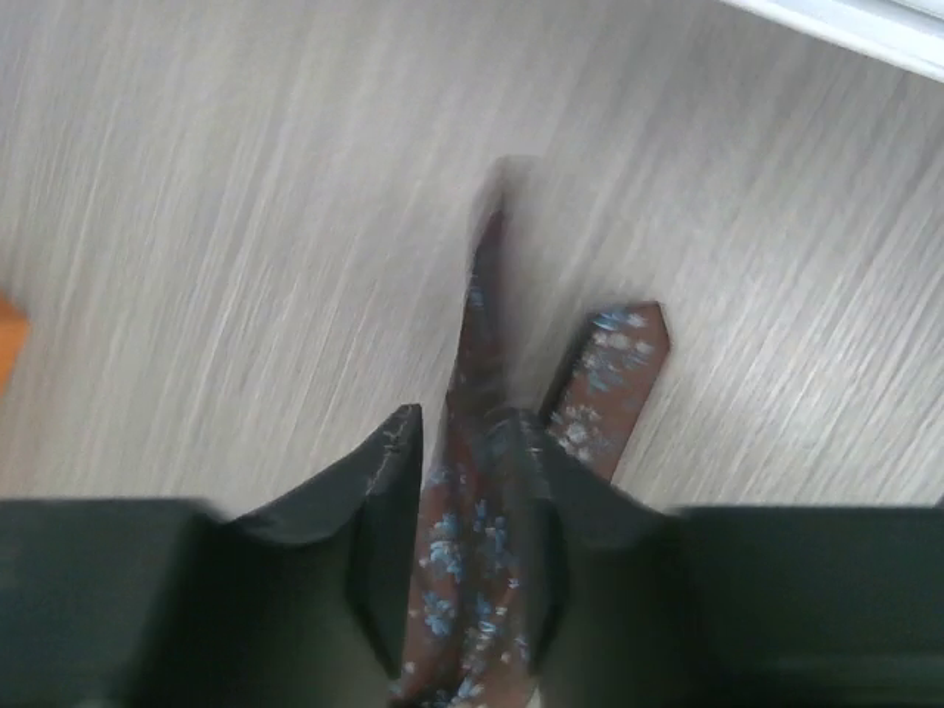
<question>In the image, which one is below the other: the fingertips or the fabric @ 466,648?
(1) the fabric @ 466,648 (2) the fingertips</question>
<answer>1</answer>
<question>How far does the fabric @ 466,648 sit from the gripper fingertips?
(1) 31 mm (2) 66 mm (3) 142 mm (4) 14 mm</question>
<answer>3</answer>
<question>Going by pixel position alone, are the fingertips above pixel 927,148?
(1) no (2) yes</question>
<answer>1</answer>
